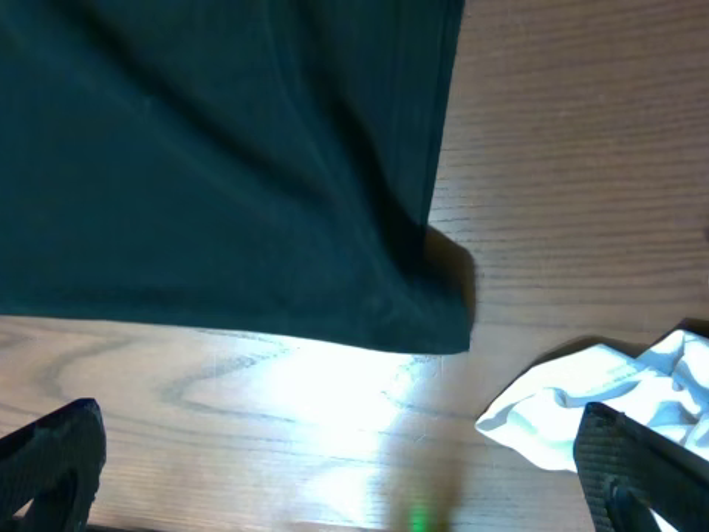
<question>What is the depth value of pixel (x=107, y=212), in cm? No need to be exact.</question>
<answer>26 centimetres</answer>
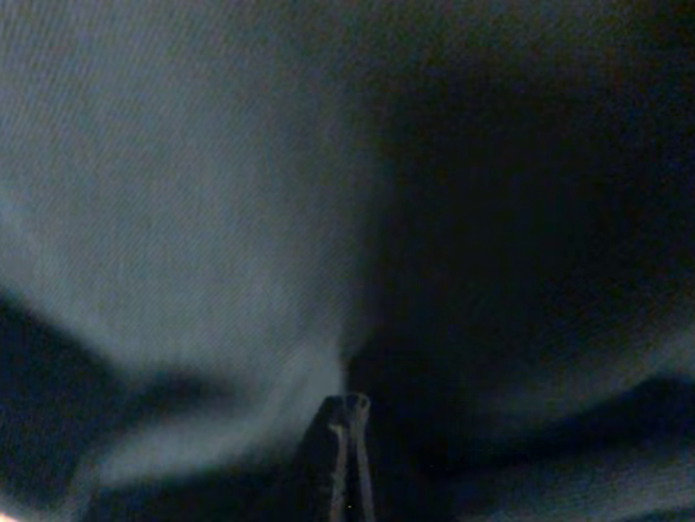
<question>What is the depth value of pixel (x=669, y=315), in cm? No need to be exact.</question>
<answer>9 centimetres</answer>
